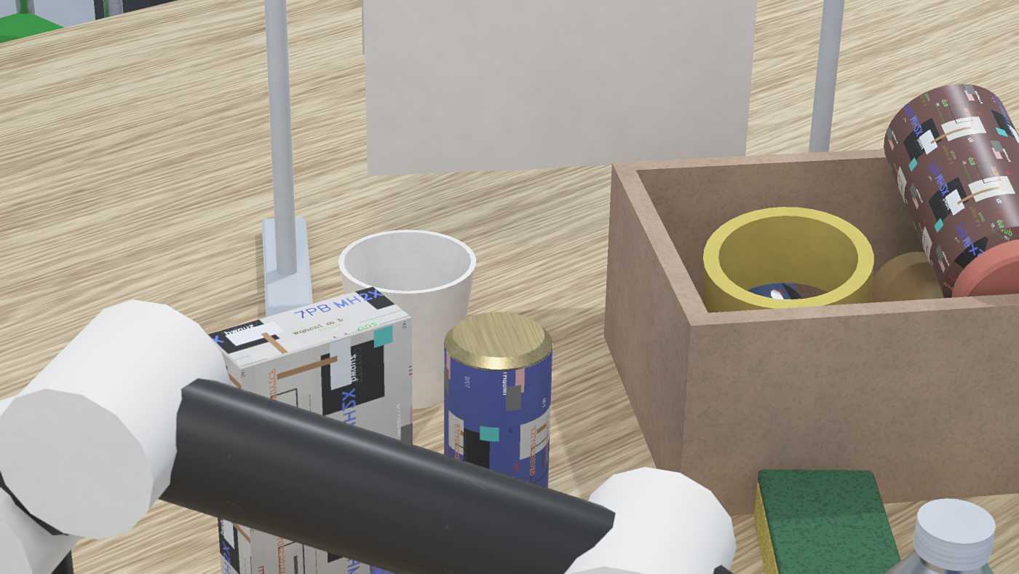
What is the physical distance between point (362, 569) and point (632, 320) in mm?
250

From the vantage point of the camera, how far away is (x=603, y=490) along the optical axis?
71.9 cm

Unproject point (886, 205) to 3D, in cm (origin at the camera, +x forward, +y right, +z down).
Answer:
(117.2, 23.2, -5.0)

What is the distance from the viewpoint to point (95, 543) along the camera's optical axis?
998 mm

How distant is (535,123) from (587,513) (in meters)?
0.546

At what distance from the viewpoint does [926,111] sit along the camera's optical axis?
1.081 m

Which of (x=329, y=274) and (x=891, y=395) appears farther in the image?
(x=329, y=274)

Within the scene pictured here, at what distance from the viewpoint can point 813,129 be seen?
1.243 m

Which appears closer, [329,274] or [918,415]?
[918,415]

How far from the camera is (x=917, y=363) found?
3.284ft

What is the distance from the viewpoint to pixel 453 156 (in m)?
1.205

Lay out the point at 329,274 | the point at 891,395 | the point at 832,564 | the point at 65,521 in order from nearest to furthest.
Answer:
the point at 65,521 → the point at 832,564 → the point at 891,395 → the point at 329,274

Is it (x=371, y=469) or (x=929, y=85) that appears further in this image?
(x=929, y=85)

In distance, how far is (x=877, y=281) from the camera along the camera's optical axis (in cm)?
115.4

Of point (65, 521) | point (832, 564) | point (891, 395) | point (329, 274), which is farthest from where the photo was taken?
point (329, 274)

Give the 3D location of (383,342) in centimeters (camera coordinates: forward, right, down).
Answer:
(89.2, -5.9, 2.6)

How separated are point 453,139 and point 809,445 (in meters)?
0.322

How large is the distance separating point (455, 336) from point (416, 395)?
193 mm

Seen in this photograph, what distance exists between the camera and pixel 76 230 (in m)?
1.317

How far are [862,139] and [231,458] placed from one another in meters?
0.914

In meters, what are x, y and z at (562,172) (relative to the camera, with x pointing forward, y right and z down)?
(1.414, 0.039, -0.085)

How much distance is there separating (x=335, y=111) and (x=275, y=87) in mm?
331

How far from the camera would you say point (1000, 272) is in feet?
3.272
